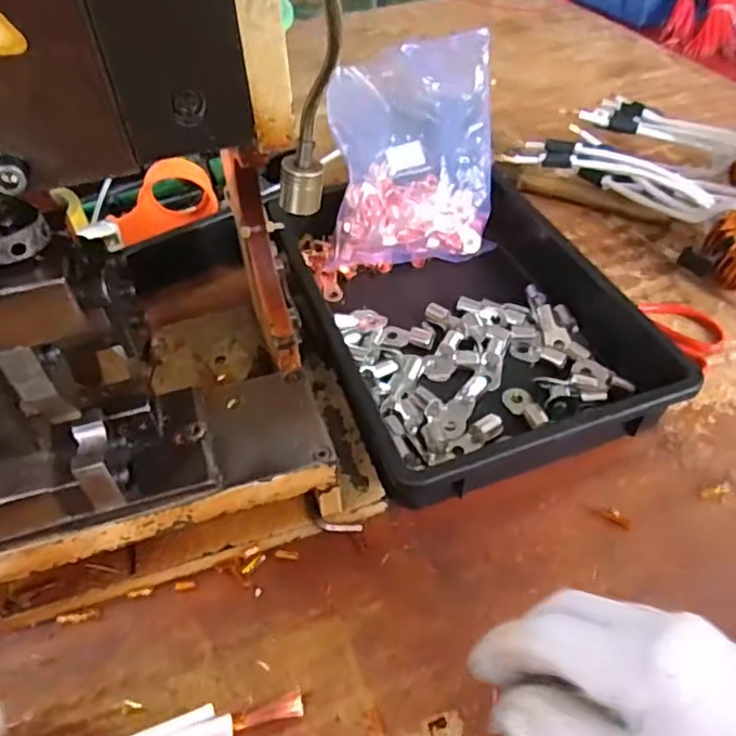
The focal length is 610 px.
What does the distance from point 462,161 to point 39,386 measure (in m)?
0.460

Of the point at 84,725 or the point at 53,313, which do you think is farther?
the point at 84,725

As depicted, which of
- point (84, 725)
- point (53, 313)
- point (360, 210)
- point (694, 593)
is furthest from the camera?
point (360, 210)

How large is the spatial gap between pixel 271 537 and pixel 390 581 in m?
0.088

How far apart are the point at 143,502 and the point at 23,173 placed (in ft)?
0.679

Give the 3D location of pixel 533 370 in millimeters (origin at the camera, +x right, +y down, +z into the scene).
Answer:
(145, 2, 539)

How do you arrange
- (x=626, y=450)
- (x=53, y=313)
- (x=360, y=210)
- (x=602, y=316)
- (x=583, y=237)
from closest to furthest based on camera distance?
(x=53, y=313) < (x=626, y=450) < (x=602, y=316) < (x=360, y=210) < (x=583, y=237)

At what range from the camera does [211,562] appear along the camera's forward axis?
42.2cm

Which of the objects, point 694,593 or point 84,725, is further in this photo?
point 694,593

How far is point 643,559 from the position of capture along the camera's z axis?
42.4 centimetres

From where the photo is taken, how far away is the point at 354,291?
24.65 inches

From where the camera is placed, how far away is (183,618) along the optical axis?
1.342 ft

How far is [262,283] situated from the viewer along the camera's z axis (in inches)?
17.67

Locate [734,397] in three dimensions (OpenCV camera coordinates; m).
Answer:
(0.307, 0.025, 0.514)

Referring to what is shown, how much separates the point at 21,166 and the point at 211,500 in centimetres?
22.3

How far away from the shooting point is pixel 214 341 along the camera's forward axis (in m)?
0.566

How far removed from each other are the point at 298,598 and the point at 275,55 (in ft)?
1.083

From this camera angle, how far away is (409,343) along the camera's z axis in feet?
1.838

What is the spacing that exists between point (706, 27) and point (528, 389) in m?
0.914

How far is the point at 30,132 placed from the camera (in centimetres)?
21.2

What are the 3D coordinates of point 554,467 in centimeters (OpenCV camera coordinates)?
(14.4, 7.7, 47.3)

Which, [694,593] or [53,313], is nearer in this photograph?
[53,313]

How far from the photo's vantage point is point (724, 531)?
436 millimetres
